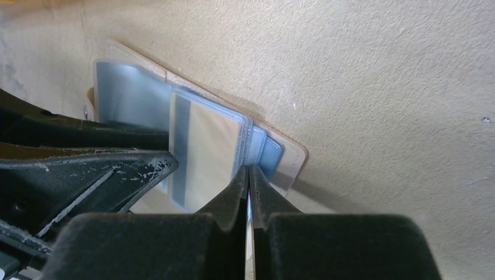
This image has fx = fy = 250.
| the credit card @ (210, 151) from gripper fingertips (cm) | 3 |
